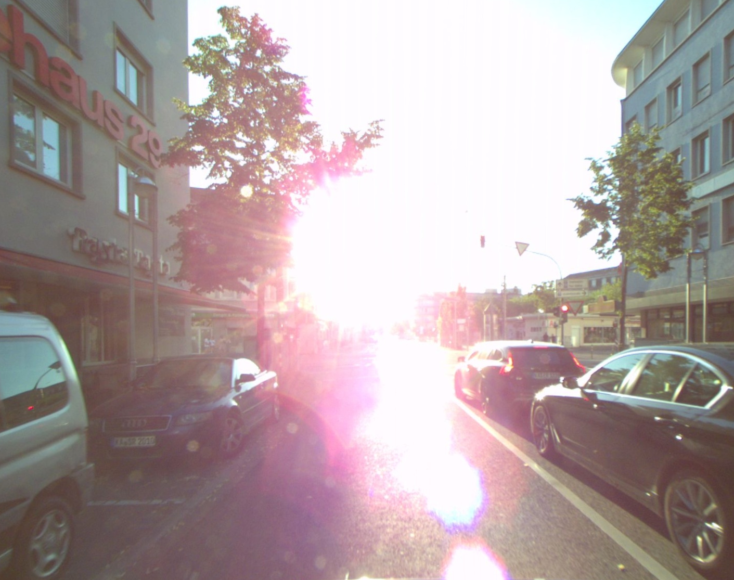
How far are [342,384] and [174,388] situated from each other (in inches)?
377

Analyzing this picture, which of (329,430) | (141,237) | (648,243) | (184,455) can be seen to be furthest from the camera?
(648,243)

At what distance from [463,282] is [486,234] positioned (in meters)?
38.5

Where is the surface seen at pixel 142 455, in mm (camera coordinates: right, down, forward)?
(-2522, 1870, 5186)

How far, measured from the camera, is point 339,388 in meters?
15.6

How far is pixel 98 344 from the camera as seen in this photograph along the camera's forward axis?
11.6m

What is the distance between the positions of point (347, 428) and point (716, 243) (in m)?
17.8

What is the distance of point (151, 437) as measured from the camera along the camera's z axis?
5.33 m

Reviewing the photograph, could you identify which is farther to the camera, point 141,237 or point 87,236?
point 141,237

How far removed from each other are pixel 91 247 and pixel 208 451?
741 centimetres

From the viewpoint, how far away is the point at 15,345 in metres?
3.09

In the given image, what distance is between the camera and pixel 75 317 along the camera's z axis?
33.9 feet

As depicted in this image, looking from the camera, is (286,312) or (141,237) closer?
(141,237)

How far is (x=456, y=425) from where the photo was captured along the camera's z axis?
8.65 metres

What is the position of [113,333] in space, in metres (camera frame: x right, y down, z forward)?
(-6.41, 1.14, 12.10)

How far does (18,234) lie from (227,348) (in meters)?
30.7

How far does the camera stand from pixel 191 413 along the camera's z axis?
226 inches

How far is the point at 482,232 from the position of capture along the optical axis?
22135mm

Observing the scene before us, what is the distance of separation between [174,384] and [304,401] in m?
4.73

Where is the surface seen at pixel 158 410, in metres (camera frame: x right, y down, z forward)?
(-2.59, 1.51, 5.81)

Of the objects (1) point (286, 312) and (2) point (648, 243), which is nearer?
(2) point (648, 243)

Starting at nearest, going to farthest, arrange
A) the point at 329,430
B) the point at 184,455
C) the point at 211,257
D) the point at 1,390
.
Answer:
the point at 1,390
the point at 184,455
the point at 329,430
the point at 211,257

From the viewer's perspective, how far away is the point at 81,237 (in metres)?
10.6
